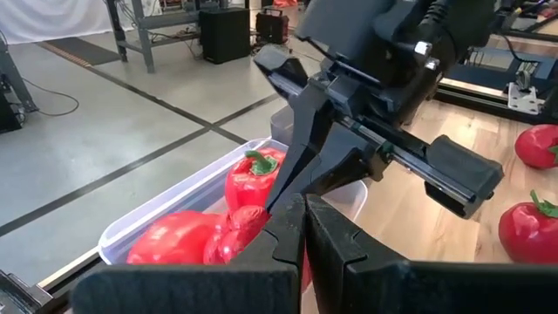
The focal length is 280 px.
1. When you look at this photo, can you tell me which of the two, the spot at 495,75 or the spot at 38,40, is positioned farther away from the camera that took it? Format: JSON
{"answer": "spot at 38,40"}
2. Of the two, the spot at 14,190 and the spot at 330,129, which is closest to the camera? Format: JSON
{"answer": "spot at 330,129"}
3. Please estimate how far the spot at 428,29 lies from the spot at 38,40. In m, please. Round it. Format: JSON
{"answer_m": 5.18}
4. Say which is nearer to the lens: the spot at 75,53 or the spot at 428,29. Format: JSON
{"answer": "spot at 428,29"}
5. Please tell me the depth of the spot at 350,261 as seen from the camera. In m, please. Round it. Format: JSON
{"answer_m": 0.06}
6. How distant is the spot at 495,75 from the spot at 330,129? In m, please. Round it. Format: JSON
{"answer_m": 1.30}
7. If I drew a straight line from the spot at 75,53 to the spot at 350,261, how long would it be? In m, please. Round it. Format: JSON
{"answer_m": 4.59}
